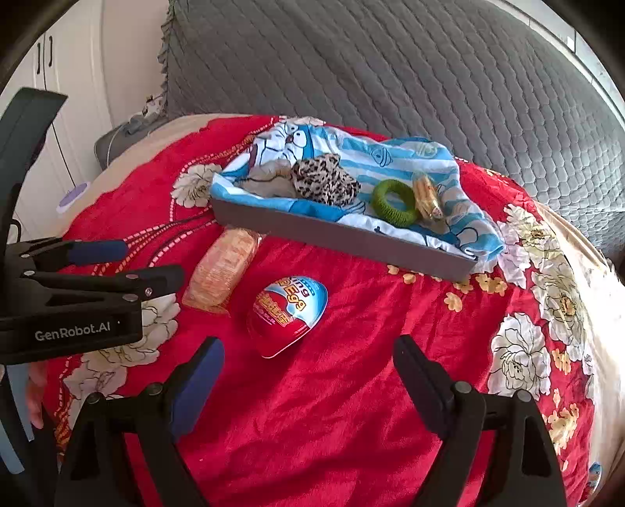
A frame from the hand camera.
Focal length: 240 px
Input: Which is nearer in depth, point 454,220 or point 259,85?
Output: point 454,220
Input: I need to know: is point 128,243 over 5.5 in from the camera? Reply YES or NO.
Output: YES
Input: What's the distance from my viewpoint to point 351,448? (Unit: inches)
Output: approx. 5.3 in
Input: Under 20 in from the camera, point 192,159? Reply YES or NO.
Output: YES
Input: Depth reading at point 204,135? (Unit: inches)
Output: approx. 15.9 in
